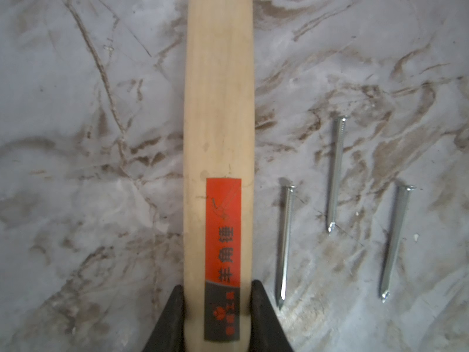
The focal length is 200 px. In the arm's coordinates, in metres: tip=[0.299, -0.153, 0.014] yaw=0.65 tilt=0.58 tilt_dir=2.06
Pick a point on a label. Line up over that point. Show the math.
Label: pixel (221, 323)
Where the gripper would land: (207, 295)
Gap right in the image ≈ 0.003 m
Gap up in the image ≈ -0.001 m
Image right, in the arm's axes = (cos(yaw), sin(yaw)) = (cos(0.65), sin(0.65)) = (0.796, 0.605)
Image up, in the arm's axes = (-sin(yaw), cos(yaw)) = (-0.605, 0.796)
Move = gap right × image right + gap up × image up = 0.003 × (0.796, 0.605) + (-0.001) × (-0.605, 0.796) = (0.003, 0.001) m
Target = tip + move = (0.299, -0.153) + (0.003, 0.001) = (0.302, -0.152) m
Distance to move = √(0.003² + 0.001²) = 0.003 m
Lined up already (within 0.02 m)? 0.003 < 0.02, so yes
